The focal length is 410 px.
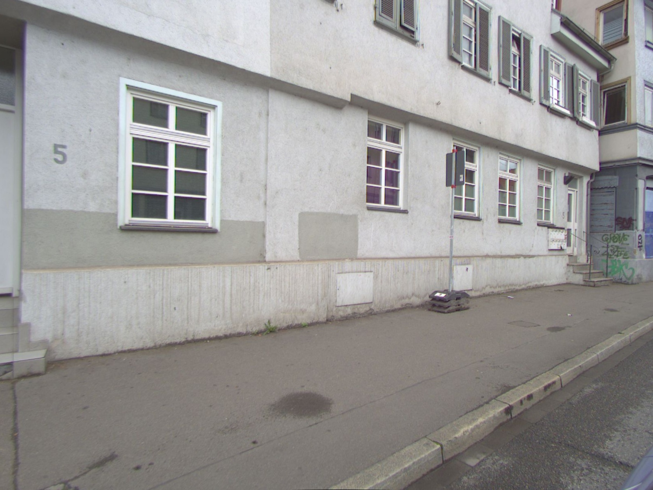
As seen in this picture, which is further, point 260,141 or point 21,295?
point 260,141

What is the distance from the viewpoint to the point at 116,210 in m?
4.80

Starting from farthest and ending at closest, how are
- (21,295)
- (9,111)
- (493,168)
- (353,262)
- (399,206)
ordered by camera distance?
(493,168), (399,206), (353,262), (9,111), (21,295)

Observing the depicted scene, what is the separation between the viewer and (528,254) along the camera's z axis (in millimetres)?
10668

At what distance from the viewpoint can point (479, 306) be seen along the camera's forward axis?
7.88 m

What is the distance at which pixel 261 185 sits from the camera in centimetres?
591

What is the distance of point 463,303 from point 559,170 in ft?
22.6

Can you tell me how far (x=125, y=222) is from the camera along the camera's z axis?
4.90 m

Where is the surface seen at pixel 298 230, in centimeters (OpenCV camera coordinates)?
(-43, -22, 624)

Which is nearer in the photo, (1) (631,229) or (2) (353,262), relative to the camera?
(2) (353,262)

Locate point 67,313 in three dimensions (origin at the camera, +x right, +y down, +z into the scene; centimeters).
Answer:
(-269, 69, 435)

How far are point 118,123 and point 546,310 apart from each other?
7542mm

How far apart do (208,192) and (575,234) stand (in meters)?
12.2

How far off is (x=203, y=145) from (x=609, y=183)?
13.8m

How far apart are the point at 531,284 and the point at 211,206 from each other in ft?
29.1

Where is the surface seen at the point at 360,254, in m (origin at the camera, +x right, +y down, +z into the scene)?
(0.61, 0.16, 7.04)

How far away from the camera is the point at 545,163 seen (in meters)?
11.4

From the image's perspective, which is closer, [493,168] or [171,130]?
[171,130]

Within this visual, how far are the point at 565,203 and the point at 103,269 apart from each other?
12.3 m

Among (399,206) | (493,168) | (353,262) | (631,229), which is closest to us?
(353,262)

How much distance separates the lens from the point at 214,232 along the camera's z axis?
5.48 m

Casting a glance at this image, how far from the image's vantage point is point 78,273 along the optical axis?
14.5ft

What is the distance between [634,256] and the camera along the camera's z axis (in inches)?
500
